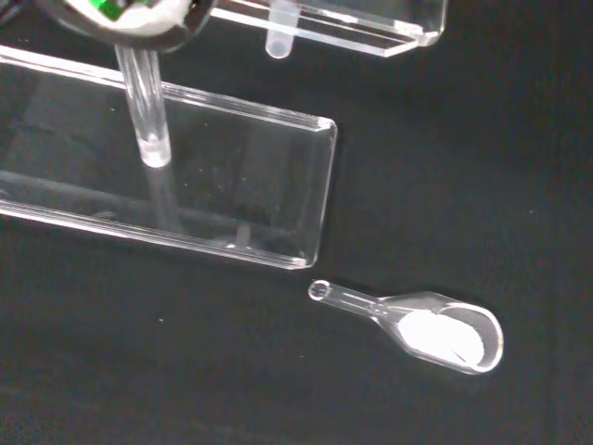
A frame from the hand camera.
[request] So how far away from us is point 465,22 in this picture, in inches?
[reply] Looking through the camera, point 465,22 is about 15.6 inches away.
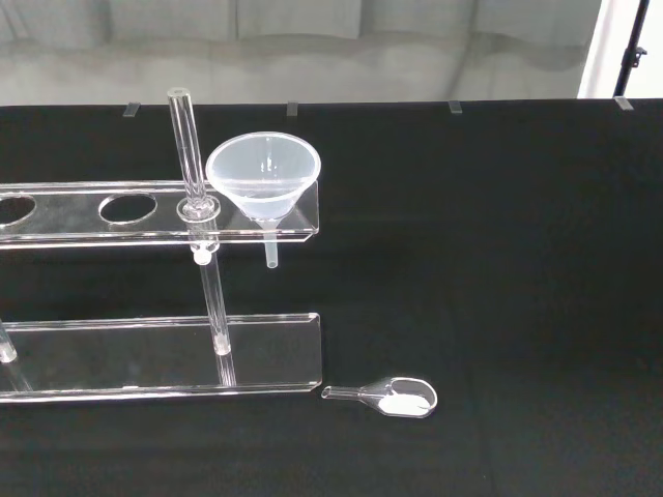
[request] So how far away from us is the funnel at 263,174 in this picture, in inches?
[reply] Looking through the camera, the funnel at 263,174 is about 20.9 inches away.
